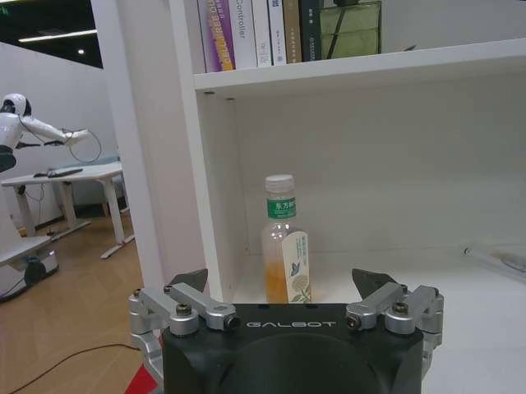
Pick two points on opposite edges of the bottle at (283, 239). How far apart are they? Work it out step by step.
Physical size ≈ 6.6 cm
Edge pixels: (261, 240), (307, 238)
Size in pixels = √((307 − 261)² + (240 − 238)²) = 46 px
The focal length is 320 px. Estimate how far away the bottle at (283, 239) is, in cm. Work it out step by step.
Distance from the camera = focal length × physical size / size in pixels = 320 × 6.6 / 46 = 45.9 cm
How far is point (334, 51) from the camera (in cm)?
48.4
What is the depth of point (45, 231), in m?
3.662
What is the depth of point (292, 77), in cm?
38.9
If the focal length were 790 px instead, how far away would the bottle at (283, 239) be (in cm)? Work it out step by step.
Distance from the camera = focal length × physical size / size in pixels = 790 × 6.6 / 46 = 113.3 cm
